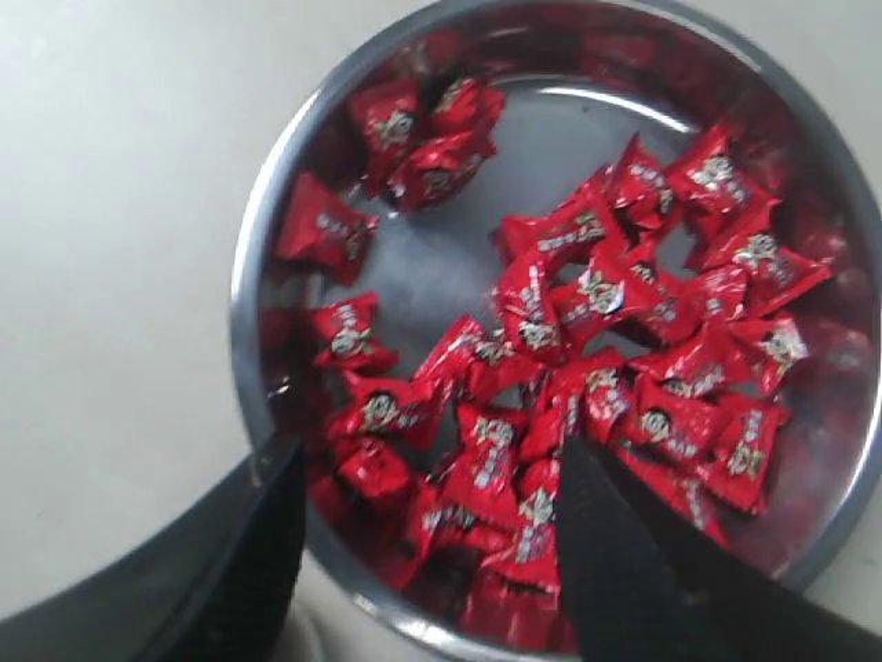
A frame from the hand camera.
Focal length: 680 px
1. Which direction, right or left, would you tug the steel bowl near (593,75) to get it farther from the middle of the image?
Right
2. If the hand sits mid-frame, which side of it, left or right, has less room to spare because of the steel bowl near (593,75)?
Right
